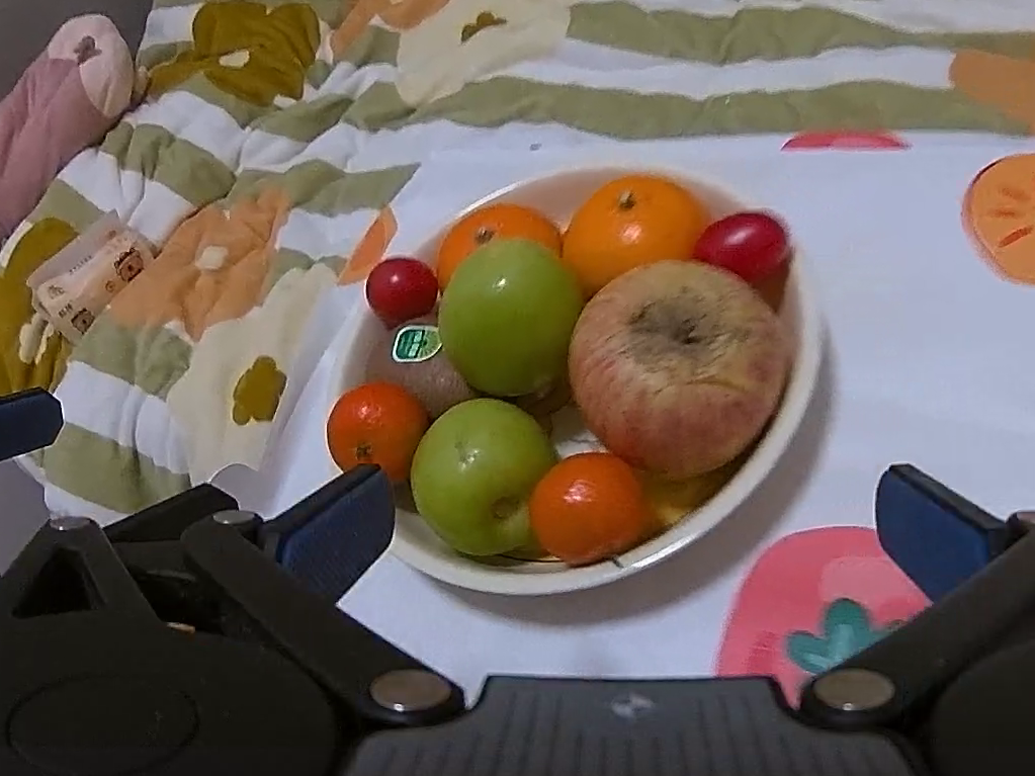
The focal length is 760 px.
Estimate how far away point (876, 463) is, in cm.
25.5
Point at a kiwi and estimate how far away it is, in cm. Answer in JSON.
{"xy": [411, 357], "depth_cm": 28.4}
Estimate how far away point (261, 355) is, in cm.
65.3
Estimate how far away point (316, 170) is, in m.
0.828
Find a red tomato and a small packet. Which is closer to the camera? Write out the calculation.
Red tomato: pixel (400, 288), depth ≈ 30.6 cm
Small packet: pixel (73, 284), depth ≈ 68.9 cm
Comparison: 30.6 < 68.9
Closer: red tomato
